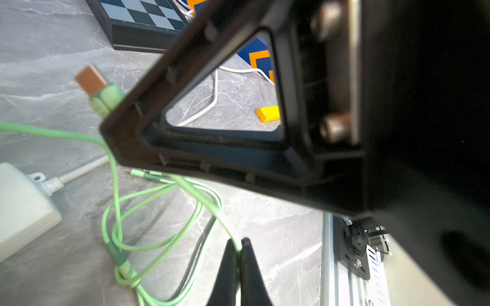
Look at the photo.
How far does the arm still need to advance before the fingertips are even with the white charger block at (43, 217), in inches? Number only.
1.1
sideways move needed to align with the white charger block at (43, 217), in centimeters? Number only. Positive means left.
14.2
